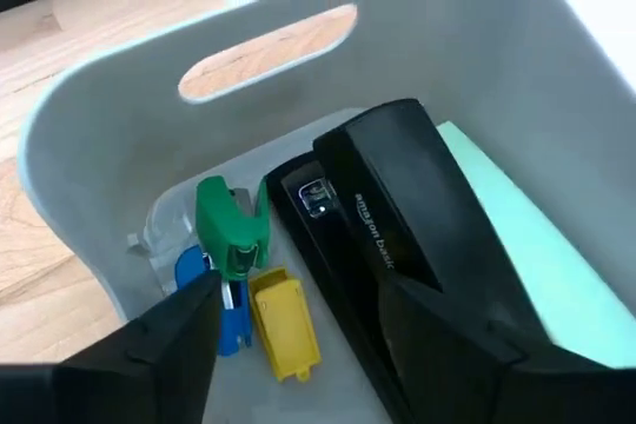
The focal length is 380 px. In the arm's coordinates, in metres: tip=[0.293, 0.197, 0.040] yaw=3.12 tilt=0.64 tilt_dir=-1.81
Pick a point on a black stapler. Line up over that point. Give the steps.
Black stapler: pixel (377, 236)
Spot straight below the gripper: (283, 288)
Gap right in the image ≈ 0.020 m
Gap up in the image ≈ 0.011 m
Image right, in the arm's axes = (cos(yaw), sin(yaw)) = (cos(3.12), sin(3.12)) = (-1.000, 0.022)
Image up, in the arm's axes = (-sin(yaw), cos(yaw)) = (-0.022, -1.000)
Move = gap right · image right + gap up · image up = 0.020 · (-1.000, 0.022) + 0.011 · (-0.022, -1.000) = (-0.020, -0.011) m
Target = tip + move = (0.293, 0.197) + (-0.020, -0.011) = (0.273, 0.186) m
Distance to move = √((-0.020)² + (-0.011)²) = 0.023 m
Lined up before moving (within 0.02 m)? 0.023 ≥ 0.02, so no
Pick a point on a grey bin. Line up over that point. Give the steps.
Grey bin: pixel (59, 177)
Spot straight below the gripper: (283, 288)
Gap right in the image ≈ -0.059 m
Gap up in the image ≈ 0.020 m
Image right, in the arm's axes = (cos(yaw), sin(yaw)) = (cos(3.12), sin(3.12)) = (-1.000, 0.022)
Image up, in the arm's axes = (-sin(yaw), cos(yaw)) = (-0.022, -1.000)
Move = gap right · image right + gap up · image up = -0.059 · (-1.000, 0.022) + 0.020 · (-0.022, -1.000) = (0.059, -0.021) m
Target = tip + move = (0.293, 0.197) + (0.059, -0.021) = (0.352, 0.176) m
Distance to move = √(0.059² + (-0.021)²) = 0.063 m
Lined up before moving (within 0.02 m)? 0.063 ≥ 0.02, so no
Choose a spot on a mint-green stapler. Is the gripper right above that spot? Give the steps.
Mint-green stapler: pixel (519, 259)
Spot straight below the gripper: (283, 288)
Gap right in the image ≈ 0.066 m
Gap up in the image ≈ 0.005 m
Image right, in the arm's axes = (cos(yaw), sin(yaw)) = (cos(3.12), sin(3.12)) = (-1.000, 0.022)
Image up, in the arm's axes = (-sin(yaw), cos(yaw)) = (-0.022, -1.000)
Move = gap right · image right + gap up · image up = 0.066 · (-1.000, 0.022) + 0.005 · (-0.022, -1.000) = (-0.066, -0.004) m
Target = tip + move = (0.293, 0.197) + (-0.066, -0.004) = (0.227, 0.193) m
Distance to move = √((-0.066)² + (-0.004)²) = 0.066 m
Lined up (within 0.02 m)? 0.066 ≥ 0.02, so no
